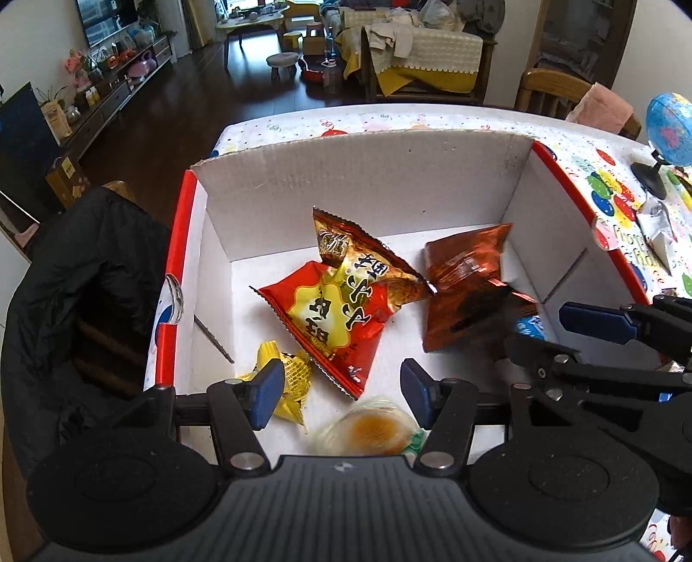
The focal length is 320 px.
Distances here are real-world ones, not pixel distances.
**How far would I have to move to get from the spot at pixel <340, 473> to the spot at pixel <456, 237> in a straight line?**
About 209 mm.

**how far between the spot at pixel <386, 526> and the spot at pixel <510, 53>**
About 2386 mm.

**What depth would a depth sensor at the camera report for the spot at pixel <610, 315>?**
About 129 mm.

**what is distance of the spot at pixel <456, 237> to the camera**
About 231 mm.

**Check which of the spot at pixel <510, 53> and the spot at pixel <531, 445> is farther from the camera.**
The spot at pixel <510, 53>.

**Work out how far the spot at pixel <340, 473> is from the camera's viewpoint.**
About 57 mm.

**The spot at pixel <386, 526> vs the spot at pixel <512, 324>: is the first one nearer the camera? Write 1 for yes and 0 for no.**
1

